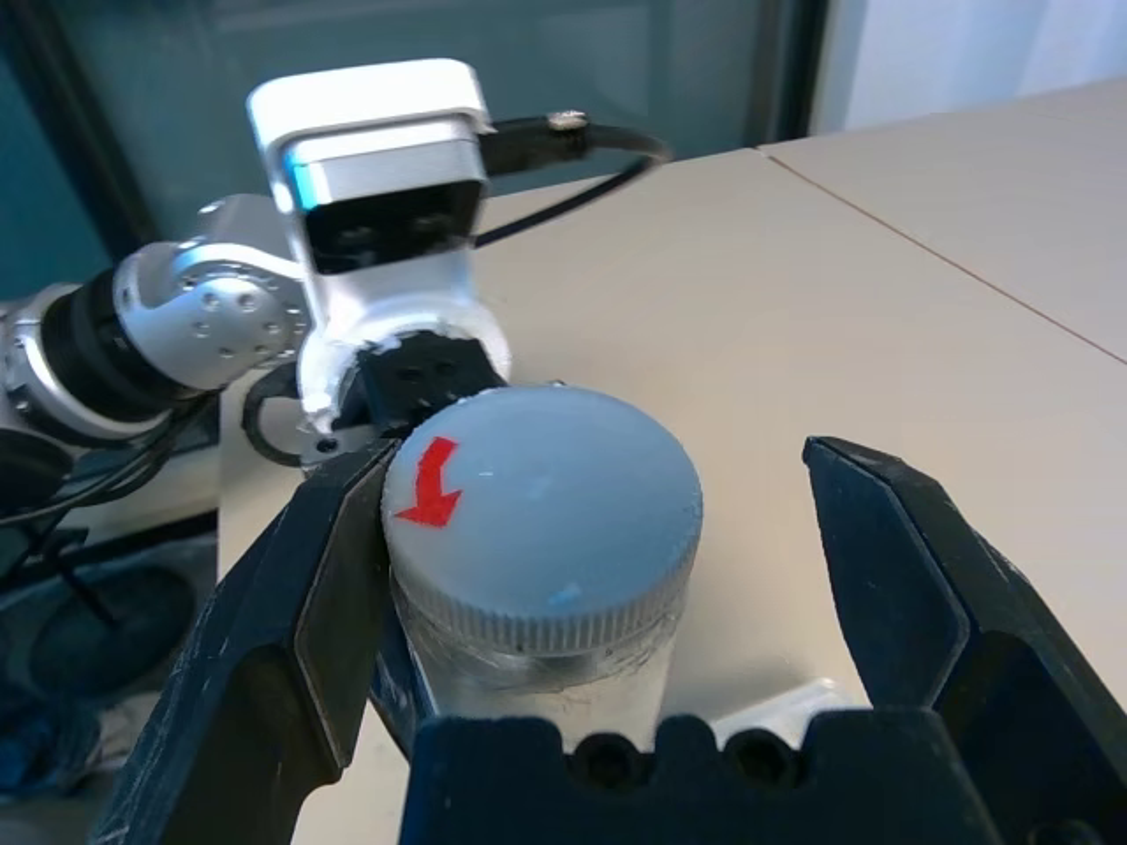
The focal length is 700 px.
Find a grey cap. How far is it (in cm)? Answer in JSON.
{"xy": [541, 506], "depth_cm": 10.9}
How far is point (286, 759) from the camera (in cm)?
8.1
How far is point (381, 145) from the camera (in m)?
0.176
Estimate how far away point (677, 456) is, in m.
0.118
